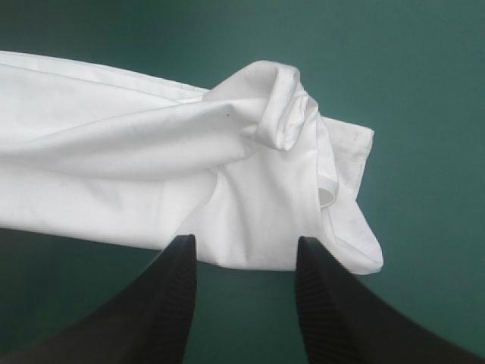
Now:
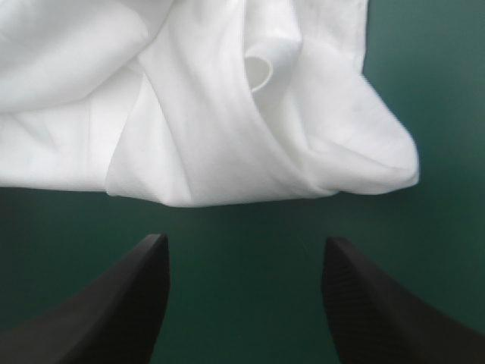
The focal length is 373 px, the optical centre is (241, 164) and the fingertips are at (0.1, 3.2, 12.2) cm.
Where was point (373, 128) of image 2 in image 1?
[360, 235]
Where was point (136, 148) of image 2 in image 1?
[207, 223]
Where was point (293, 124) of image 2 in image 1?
[328, 226]
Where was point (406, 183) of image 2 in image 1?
[376, 270]
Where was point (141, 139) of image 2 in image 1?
[212, 218]
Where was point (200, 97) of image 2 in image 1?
[280, 202]
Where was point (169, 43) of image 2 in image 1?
[258, 164]
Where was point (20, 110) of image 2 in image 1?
[97, 176]
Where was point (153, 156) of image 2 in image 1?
[218, 230]
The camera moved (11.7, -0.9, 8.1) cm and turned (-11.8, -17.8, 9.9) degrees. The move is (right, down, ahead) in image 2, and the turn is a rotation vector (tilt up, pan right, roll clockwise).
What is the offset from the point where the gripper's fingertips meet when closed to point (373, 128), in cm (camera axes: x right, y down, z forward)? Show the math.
Same point in image 1: (360, 235)
Lens distortion: small
Without the rotation = (360, 235) rotated by (11.8, 17.8, -9.9) degrees = (510, 127)
Shift in x = 510 − 373 = 137 px
Pixels from centre = 510 − 241 = 269 px
Depth = (focal length × move right − pixels from centre × move ahead) / shift = (373 × 11.7 − 269 × 8.1) / 137 = (4364.1 − 2178.9) / 137 = 2185.2 / 137 = 16.0 cm
Right of the camera = (x − centre x) × depth / focal length = (373 − 241) × 16.0 / 373 = 5.7 cm
Down from the camera = (y − centre y) × depth / focal length = (128 − 164) × 16.0 / 373 = -1.5 cm
Offset = (right, down, depth) − fingertips = (5.7, -1.5, 16.0) − (0.1, 3.2, 12.2) = (5.6, -4.7, 3.8) cm
Between the fingers? no
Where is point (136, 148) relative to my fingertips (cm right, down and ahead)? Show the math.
Same point in image 1: (207, 223)
Lens distortion: small
Without the rotation = (207, 223) rotated by (11.8, 17.8, -9.9) degrees = (328, 141)
Shift in x = 328 − 136 = 192 px
Pixels from centre = 328 − 241 = 87 px
Depth = (focal length × move right − pixels from centre × move ahead) / shift = (373 × 11.7 − 87 × 8.1) / 192 = (4364.1 − 704.7) / 192 = 3659.4 / 192 = 19.1 cm
Right of the camera = (x − centre x) × depth / focal length = (136 − 241) × 19.1 / 373 = -5.4 cm
Down from the camera = (y − centre y) × depth / focal length = (148 − 164) × 19.1 / 373 = -0.8 cm
Offset = (right, down, depth) − fingertips = (-5.4, -0.8, 19.1) − (0.1, 3.2, 12.2) = (-5.5, -4.0, 6.9) cm
Between the fingers? no
